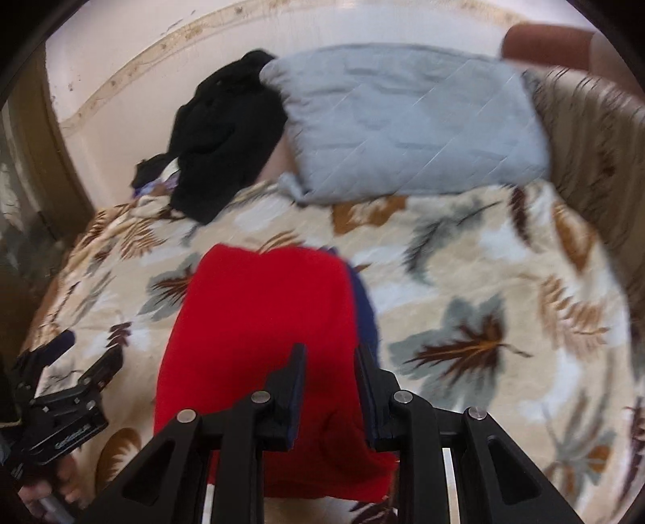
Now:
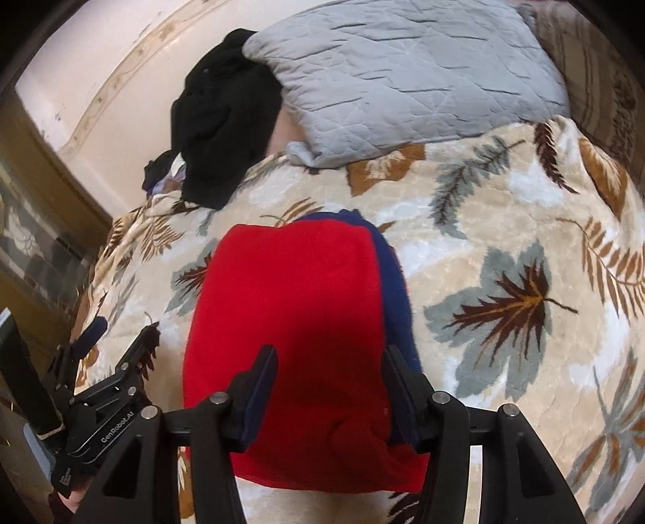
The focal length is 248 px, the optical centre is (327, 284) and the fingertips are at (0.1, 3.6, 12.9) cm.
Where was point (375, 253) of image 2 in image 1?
[352, 291]
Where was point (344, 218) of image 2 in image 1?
[327, 256]
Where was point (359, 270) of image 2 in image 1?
[337, 302]
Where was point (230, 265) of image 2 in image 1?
[213, 280]
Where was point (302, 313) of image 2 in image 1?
[282, 335]
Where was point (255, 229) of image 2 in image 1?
[239, 251]
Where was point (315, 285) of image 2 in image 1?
[296, 312]
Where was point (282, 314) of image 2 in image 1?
[264, 334]
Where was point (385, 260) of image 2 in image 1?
[360, 298]
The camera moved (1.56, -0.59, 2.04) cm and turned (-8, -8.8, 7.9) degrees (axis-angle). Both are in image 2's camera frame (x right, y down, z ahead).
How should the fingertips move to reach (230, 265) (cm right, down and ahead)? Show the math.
Match in image 1: (213, 280)
Lens distortion: too large to triangulate
Depth by eye ≈ 22.2 cm
Right of the camera ≈ -9.2 cm
Down from the camera ≈ -1.8 cm
From the fingertips = (right, down, depth) − fingertips = (-9.2, -1.8, 22.2) − (0.1, 3.6, 12.9) = (-9.3, -5.4, 9.3) cm
Between the fingers? no
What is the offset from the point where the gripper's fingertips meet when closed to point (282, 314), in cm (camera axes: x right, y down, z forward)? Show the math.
Match in image 1: (264, 334)
Lens distortion: too large to triangulate
Depth by eye ≈ 18.2 cm
Right of the camera = (x − centre x) × depth / focal length = (282 − 327) × 18.2 / 248 = -3.3 cm
Down from the camera = (y − centre y) × depth / focal length = (314 − 284) × 18.2 / 248 = 2.2 cm
From the fingertips = (right, down, depth) − fingertips = (-3.3, 2.2, 18.2) − (0.1, 3.6, 12.9) = (-3.4, -1.4, 5.3) cm
Between the fingers? no
